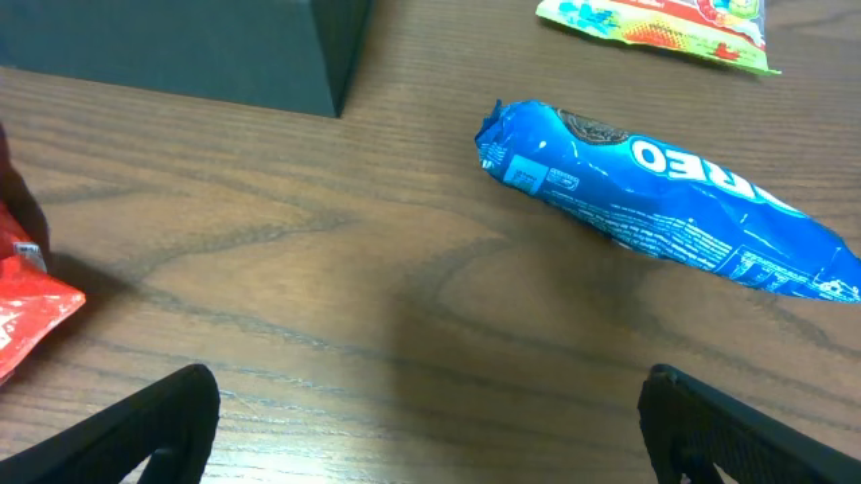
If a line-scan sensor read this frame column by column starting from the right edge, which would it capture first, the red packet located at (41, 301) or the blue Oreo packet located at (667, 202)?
the blue Oreo packet
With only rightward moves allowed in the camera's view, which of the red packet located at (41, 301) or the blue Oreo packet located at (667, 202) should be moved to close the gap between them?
the red packet
